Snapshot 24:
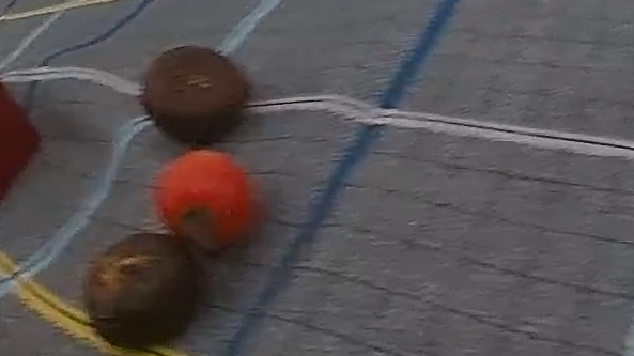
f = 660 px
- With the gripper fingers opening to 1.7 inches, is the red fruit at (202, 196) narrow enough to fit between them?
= Yes
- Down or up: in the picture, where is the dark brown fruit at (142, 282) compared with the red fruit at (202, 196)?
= down
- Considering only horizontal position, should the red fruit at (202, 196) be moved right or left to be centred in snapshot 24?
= right
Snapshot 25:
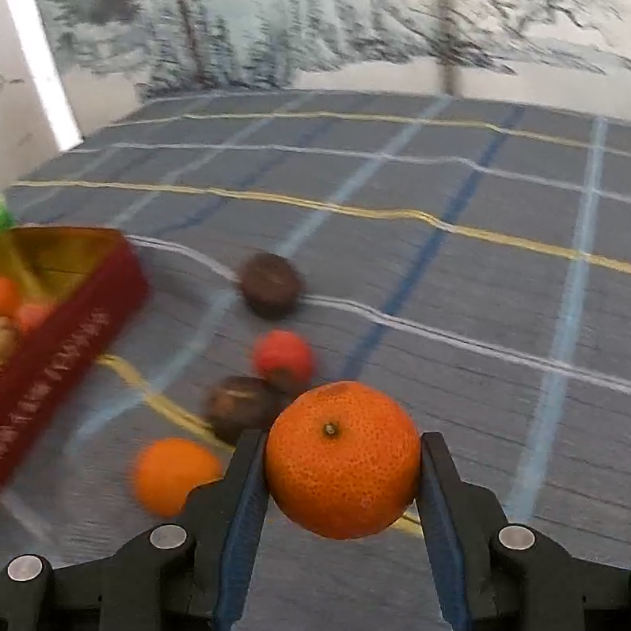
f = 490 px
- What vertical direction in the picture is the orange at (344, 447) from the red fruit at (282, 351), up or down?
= down
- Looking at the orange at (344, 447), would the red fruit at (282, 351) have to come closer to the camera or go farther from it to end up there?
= closer
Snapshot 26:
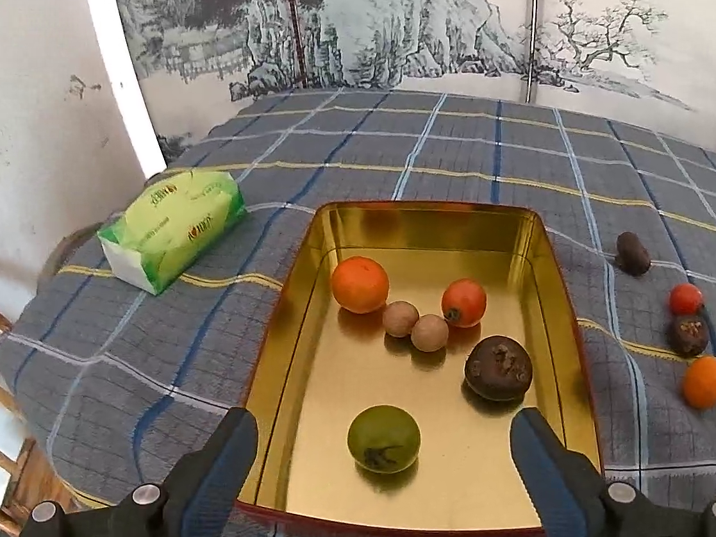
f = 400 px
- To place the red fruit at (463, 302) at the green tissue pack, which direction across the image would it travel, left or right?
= left
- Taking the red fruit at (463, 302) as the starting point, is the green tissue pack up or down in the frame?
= up
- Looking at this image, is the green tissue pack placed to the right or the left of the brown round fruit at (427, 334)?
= left
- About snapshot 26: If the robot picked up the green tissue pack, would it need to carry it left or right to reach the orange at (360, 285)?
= right
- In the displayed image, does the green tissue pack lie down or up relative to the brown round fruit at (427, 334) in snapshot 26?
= up
